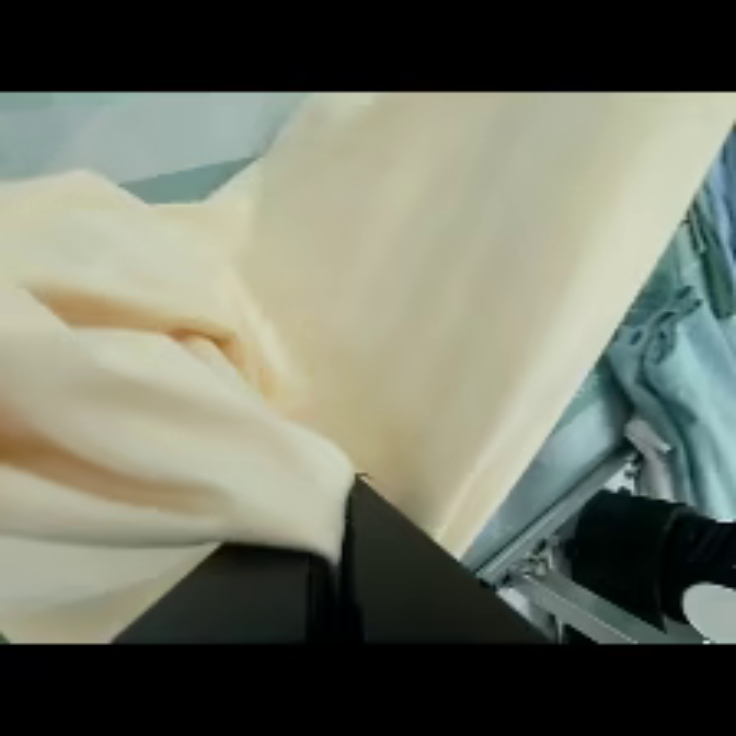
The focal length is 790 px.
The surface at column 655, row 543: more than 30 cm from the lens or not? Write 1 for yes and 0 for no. 1
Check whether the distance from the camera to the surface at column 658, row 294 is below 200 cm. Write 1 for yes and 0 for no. 1
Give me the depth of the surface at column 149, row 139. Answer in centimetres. 39.3
